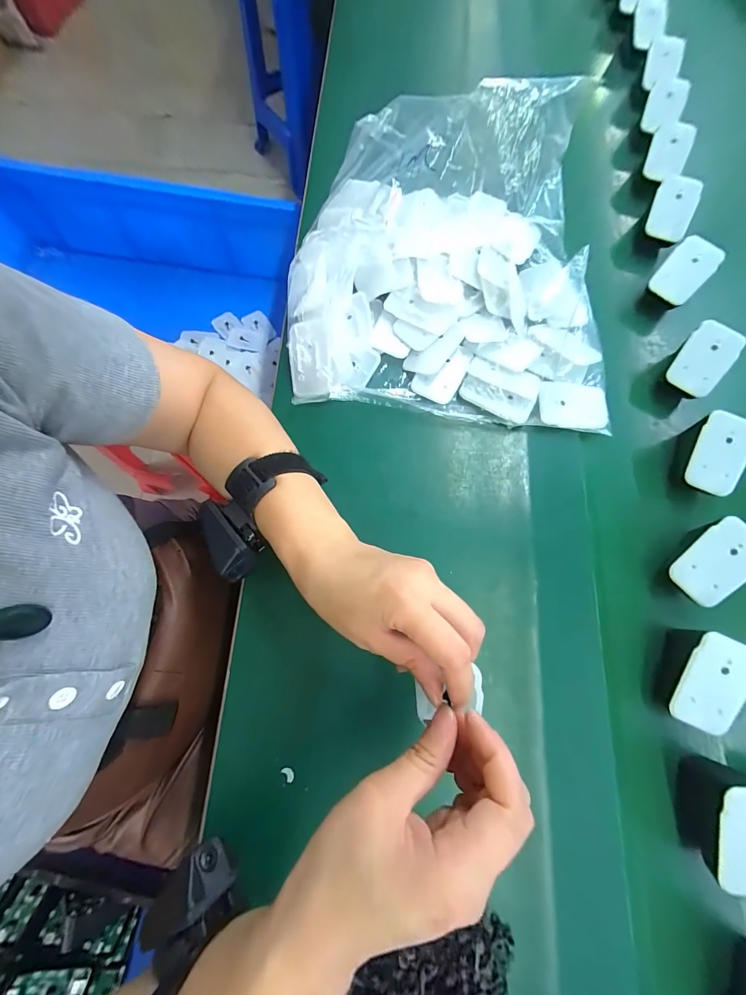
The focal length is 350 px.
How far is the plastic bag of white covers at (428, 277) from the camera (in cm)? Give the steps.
Edges: (483, 79), (483, 424)
Physical span ≈ 32.2 cm
Apparent span = 424 − 79 = 345 px
Distance = focal length × physical span / apparent span = 350 × 32.2 / 345 = 32.7 cm
